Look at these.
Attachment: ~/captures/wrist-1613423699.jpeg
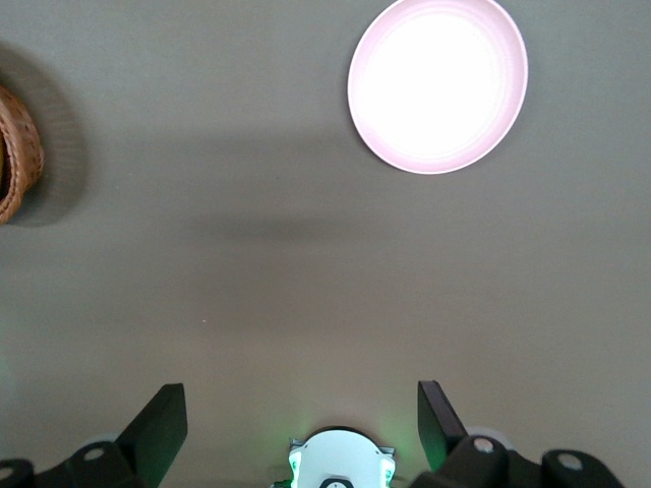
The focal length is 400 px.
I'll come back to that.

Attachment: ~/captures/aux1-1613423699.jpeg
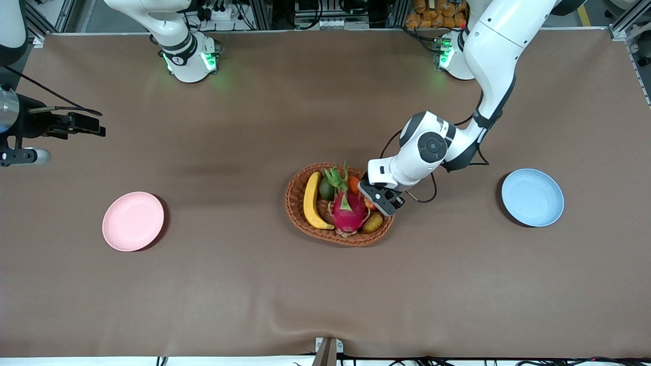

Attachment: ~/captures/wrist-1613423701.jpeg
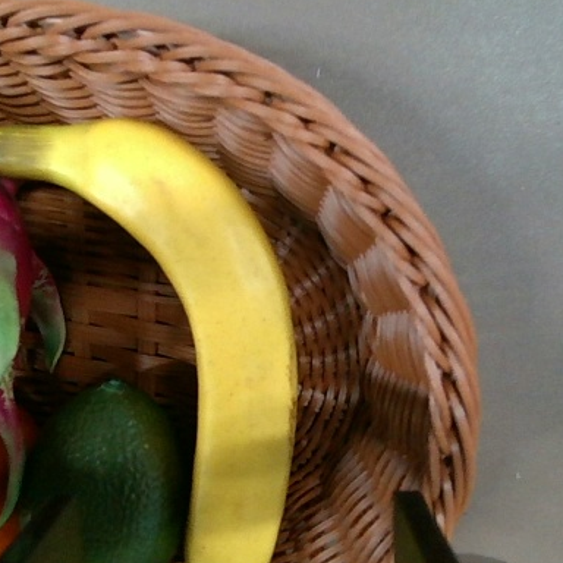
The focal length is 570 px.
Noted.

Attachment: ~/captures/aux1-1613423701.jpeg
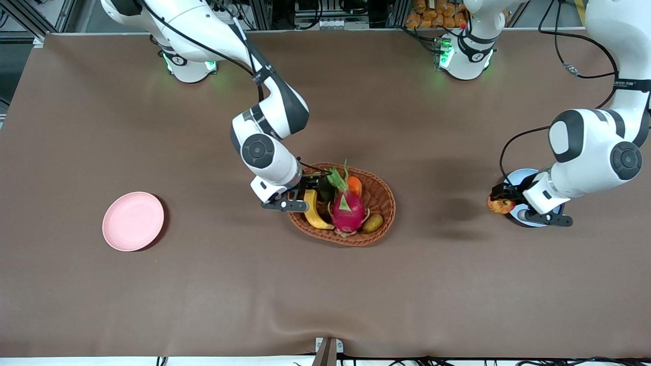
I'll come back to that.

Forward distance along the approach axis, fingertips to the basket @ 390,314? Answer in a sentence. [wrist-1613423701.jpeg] Depth-wise, along the approach, the basket @ 390,314 lies in front of the fingers by 3.2cm.
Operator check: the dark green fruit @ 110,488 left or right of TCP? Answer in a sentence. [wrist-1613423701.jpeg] The lateral correction needed for the dark green fruit @ 110,488 is to the left.
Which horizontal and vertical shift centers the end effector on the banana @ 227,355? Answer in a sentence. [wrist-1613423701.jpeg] In the plane perpendicular to the gripper's axis, the tool must move to align with the banana @ 227,355 by 0.4cm to the left and 3.8cm up.
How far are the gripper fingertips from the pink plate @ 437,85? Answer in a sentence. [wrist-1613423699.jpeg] The Euclidean distance from the gripper fingertips to the pink plate @ 437,85 is 40.0cm.
